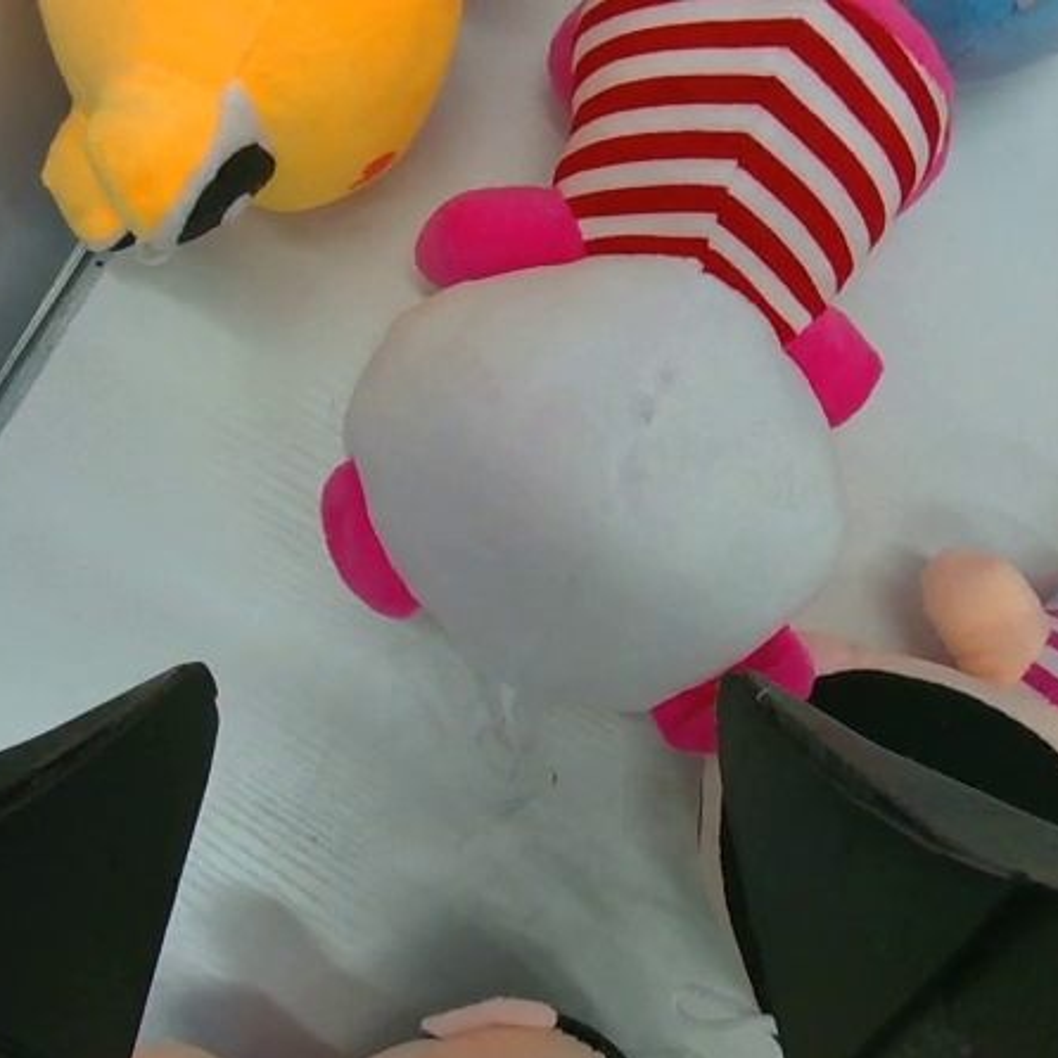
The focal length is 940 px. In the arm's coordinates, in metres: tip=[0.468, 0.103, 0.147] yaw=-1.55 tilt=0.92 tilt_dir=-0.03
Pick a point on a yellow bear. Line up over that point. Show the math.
Yellow bear: at (217, 107)
Where the gripper would land: (462, 660)
Offset right in the picture: about -0.052 m
Offset up in the picture: about 0.114 m
Picture right, in the arm's axes = (cos(yaw), sin(yaw)) = (cos(-1.55), sin(-1.55)) = (0.021, -1.000)
Picture up, in the arm's axes = (-sin(yaw), cos(yaw)) = (1.000, 0.021)
Move = offset right * picture right + offset up * picture up = -0.052 * (0.021, -1.000) + 0.114 * (1.000, 0.021) = (0.113, 0.054) m
New position = tip + move = (0.468, 0.103) + (0.113, 0.054) = (0.581, 0.157) m
Distance to move = sqrt(0.113^2 + 0.054^2) = 0.125 m
Lined up already (within 0.02 m)? 0.125 >= 0.02, so no
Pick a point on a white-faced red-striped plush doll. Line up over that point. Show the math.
White-faced red-striped plush doll: at (587, 475)
Where the gripper would land: (462, 660)
Offset right in the picture: about 0.025 m
Offset up in the picture: about 0.040 m
Picture right, in the arm's axes = (cos(yaw), sin(yaw)) = (cos(-1.55), sin(-1.55)) = (0.021, -1.000)
Picture up, in the arm's axes = (-sin(yaw), cos(yaw)) = (1.000, 0.021)
Move = offset right * picture right + offset up * picture up = 0.025 * (0.021, -1.000) + 0.040 * (1.000, 0.021) = (0.041, -0.024) m
New position = tip + move = (0.468, 0.103) + (0.041, -0.024) = (0.509, 0.079) m
Distance to move = sqrt(0.041^2 + (-0.024)^2) = 0.048 m
Lined up already (within 0.02 m)? 0.048 >= 0.02, so no
